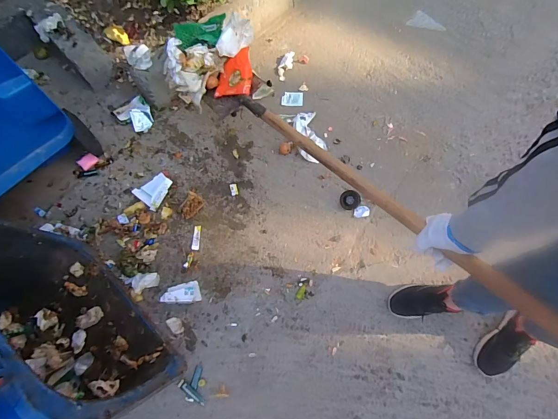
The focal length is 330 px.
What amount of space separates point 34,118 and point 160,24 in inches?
31.79

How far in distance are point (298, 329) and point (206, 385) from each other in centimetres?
33.6

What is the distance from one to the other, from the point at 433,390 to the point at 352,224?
577 mm

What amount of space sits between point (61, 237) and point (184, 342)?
0.52m

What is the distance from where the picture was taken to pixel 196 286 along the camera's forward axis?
1.15 m

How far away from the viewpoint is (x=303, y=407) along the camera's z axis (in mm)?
1028

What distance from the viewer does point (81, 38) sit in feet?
4.37

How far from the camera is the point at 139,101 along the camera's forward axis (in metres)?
1.37

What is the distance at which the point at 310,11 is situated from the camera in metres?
1.52

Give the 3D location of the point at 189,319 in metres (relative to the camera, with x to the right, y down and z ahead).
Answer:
(-0.297, 0.368, 1.116)

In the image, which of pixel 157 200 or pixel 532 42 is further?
pixel 532 42

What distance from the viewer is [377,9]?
153.7cm

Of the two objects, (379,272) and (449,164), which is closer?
(379,272)

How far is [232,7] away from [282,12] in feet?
0.83

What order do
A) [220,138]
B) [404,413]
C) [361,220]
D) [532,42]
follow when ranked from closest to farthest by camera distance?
[404,413] < [361,220] < [220,138] < [532,42]

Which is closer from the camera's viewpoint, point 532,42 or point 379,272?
point 379,272

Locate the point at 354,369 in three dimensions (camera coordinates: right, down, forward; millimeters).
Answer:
(239, 509, 1062)

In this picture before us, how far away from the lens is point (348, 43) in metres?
1.48

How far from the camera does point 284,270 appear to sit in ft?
3.85

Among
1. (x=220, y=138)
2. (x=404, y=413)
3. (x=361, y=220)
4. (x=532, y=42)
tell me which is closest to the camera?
(x=404, y=413)

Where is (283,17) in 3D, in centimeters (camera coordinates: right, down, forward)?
(2.3, -87.5, 152.7)

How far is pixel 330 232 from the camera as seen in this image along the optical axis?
121.1 cm

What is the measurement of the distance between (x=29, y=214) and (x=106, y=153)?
13.87 inches
